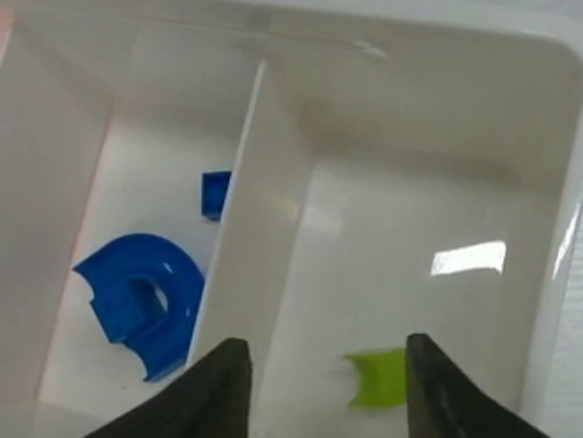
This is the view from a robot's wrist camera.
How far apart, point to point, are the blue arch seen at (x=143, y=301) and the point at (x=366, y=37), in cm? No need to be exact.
13 centimeters.
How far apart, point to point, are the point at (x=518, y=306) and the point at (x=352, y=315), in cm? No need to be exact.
6 centimeters.
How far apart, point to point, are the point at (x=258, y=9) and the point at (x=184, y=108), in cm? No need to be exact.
9 centimeters.
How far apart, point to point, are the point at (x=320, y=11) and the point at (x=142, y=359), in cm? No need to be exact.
14 centimeters.
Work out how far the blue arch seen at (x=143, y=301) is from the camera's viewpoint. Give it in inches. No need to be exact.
10 inches.
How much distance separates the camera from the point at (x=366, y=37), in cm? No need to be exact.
17 centimeters.
